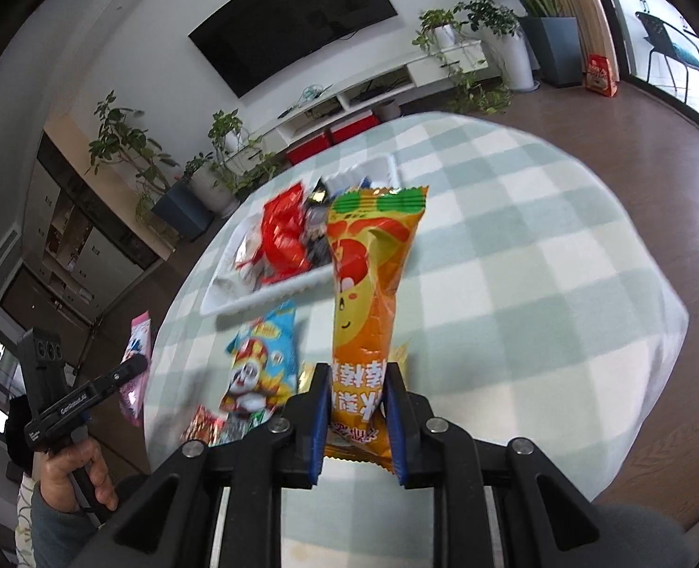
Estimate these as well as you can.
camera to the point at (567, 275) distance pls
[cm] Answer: 16.9 centimetres.
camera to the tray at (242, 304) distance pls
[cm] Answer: 31.5 centimetres.
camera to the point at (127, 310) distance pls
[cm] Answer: 270.7 centimetres.
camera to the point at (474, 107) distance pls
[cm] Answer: 147.0 centimetres.
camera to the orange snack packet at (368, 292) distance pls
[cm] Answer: 10.1 centimetres.
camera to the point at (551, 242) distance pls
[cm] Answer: 19.3 centimetres.
